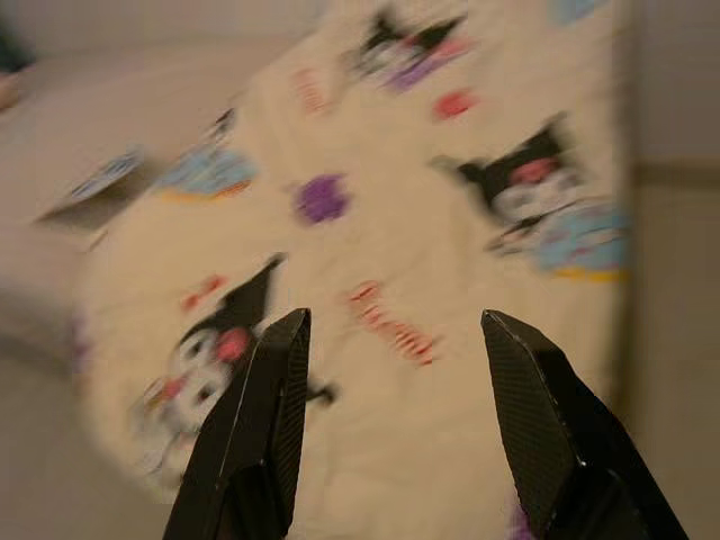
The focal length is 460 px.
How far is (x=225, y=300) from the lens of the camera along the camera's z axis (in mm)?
528

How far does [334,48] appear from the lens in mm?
898

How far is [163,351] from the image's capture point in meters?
0.514

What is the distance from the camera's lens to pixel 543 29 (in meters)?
0.813

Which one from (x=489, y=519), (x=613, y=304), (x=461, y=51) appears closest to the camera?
(x=489, y=519)

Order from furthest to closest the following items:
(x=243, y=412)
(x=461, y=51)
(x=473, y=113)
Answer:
(x=461, y=51) → (x=473, y=113) → (x=243, y=412)

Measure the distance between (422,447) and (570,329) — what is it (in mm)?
173

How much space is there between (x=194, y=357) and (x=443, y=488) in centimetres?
29.1

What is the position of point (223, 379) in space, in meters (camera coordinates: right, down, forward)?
(-0.140, 0.116, 0.466)

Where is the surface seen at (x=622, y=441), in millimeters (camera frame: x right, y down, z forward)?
(41, 27, 71)

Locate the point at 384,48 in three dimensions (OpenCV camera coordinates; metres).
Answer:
(0.048, -0.430, 0.896)

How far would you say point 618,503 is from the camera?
64 millimetres

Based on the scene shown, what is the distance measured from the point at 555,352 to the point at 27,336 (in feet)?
3.193

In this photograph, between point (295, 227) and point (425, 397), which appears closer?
point (425, 397)

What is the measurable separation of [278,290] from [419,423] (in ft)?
0.725

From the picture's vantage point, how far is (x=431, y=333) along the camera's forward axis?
45.6cm

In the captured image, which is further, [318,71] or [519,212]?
[318,71]

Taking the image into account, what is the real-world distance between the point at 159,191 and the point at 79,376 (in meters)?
0.283

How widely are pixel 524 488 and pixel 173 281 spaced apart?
547 millimetres

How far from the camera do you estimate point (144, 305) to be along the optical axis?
552 mm

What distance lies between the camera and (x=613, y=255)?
1.517 ft

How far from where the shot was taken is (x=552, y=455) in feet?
0.246
